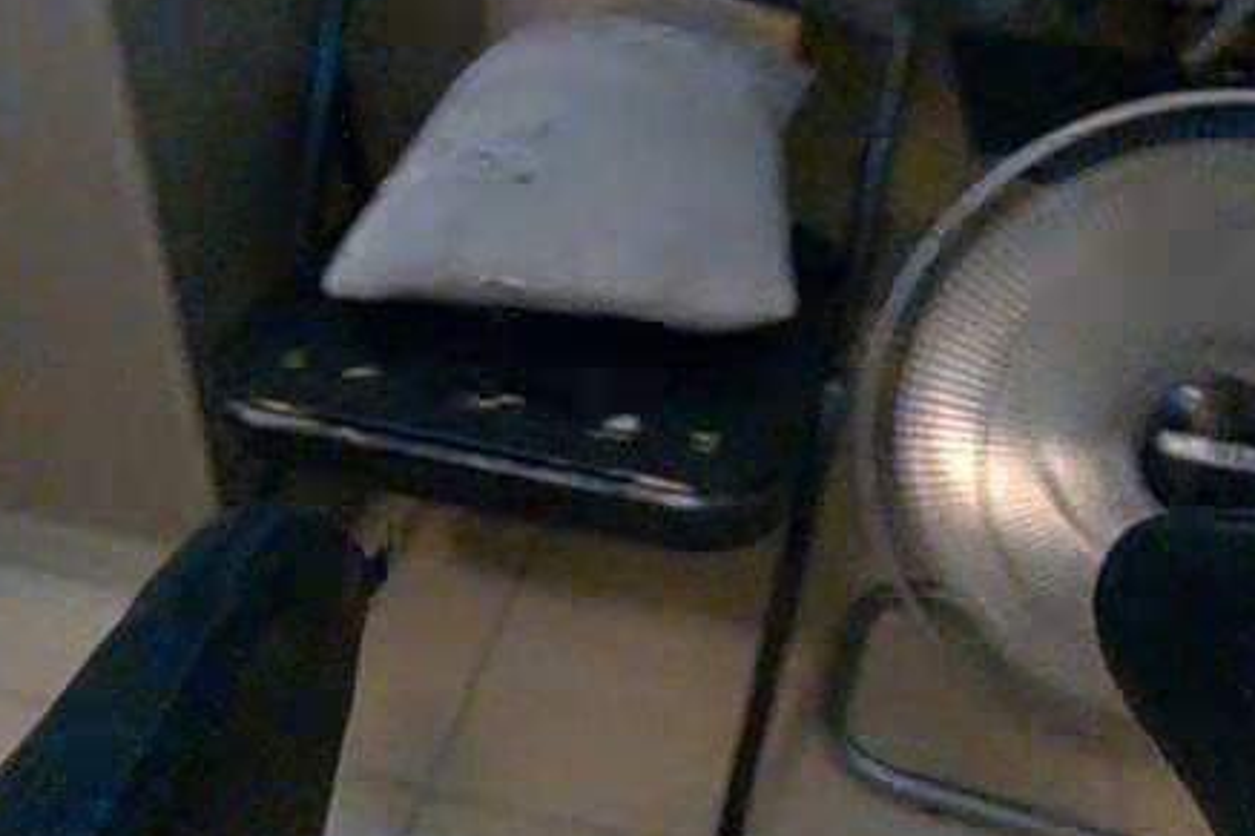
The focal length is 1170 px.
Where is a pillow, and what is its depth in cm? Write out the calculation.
Position in the image: (595, 173)
Opposite edges: (408, 151), (783, 184)
Apparent size = √((783 - 408)² + (184 - 151)²) = 376 px
Actual size ≈ 24.2 cm
Depth = focal length · actual size / apparent size = 1170 · 24.2 / 376 = 75.3 cm
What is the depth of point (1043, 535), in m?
0.774
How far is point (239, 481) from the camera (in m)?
0.867
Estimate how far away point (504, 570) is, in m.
1.061
